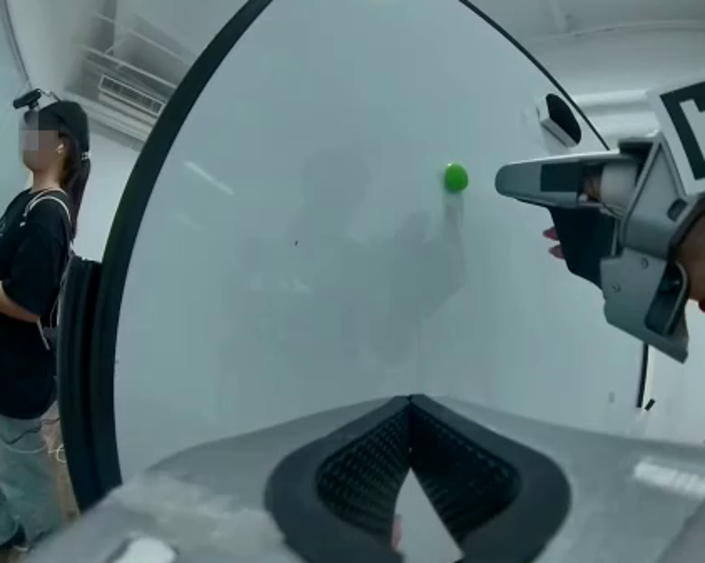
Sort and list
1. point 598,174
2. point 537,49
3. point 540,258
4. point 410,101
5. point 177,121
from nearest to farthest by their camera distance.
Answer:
1. point 598,174
2. point 177,121
3. point 410,101
4. point 540,258
5. point 537,49

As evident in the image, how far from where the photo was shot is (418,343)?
0.205 m

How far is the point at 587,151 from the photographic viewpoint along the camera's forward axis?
0.380 meters

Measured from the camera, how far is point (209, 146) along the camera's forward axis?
15.9cm

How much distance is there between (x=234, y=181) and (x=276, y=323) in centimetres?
10.2

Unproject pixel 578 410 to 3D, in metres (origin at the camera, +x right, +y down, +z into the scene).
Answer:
(0.374, 0.233, 0.303)

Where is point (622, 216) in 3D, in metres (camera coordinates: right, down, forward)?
(0.150, -0.035, 0.090)

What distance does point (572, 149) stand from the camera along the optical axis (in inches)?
13.63

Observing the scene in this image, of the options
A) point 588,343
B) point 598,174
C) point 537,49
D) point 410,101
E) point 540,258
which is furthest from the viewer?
point 537,49

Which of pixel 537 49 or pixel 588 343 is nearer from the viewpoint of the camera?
pixel 588 343

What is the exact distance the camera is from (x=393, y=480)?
9.1 centimetres

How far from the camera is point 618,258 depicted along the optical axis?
10.1cm

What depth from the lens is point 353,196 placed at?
0.634 ft

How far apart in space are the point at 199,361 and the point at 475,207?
0.275 m

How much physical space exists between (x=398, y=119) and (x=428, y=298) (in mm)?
173

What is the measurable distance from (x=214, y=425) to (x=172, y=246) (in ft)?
0.393

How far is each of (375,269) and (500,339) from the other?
16.3 cm

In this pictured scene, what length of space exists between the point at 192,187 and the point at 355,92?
0.160m

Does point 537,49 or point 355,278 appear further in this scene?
point 537,49

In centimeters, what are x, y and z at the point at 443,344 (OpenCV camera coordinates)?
(8.0, 5.8, 21.3)

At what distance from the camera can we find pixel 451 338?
21.7cm

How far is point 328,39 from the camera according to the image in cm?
18.9

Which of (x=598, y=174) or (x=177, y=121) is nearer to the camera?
(x=598, y=174)
